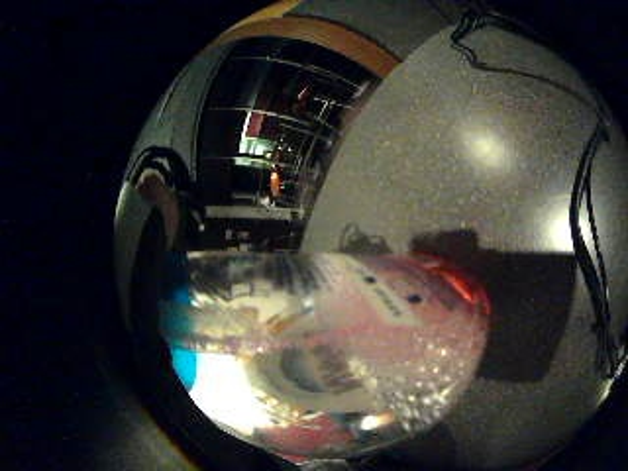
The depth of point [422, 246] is 11.5 cm.
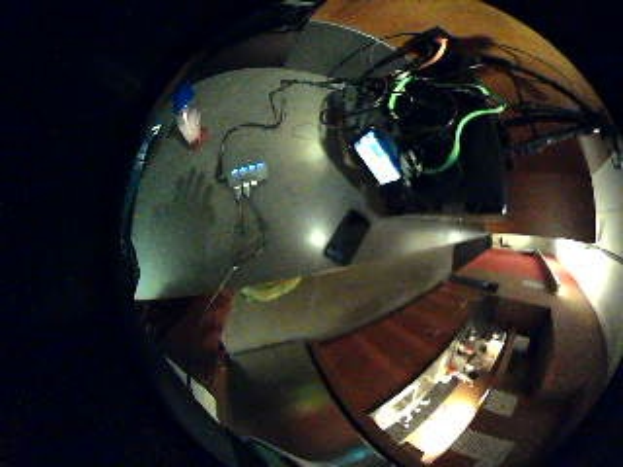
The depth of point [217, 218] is 25.8 cm.
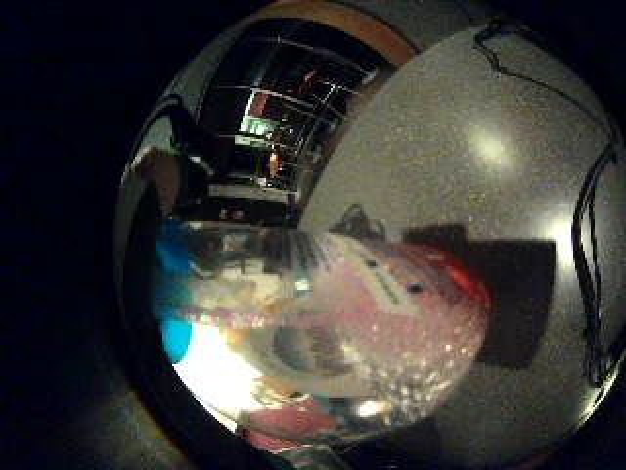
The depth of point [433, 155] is 10.6 cm.
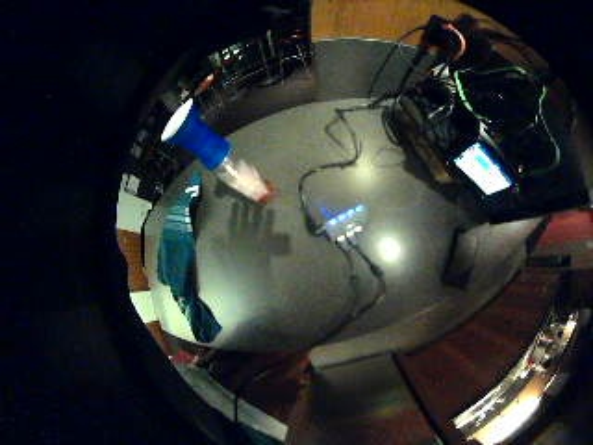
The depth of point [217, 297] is 29.1 cm.
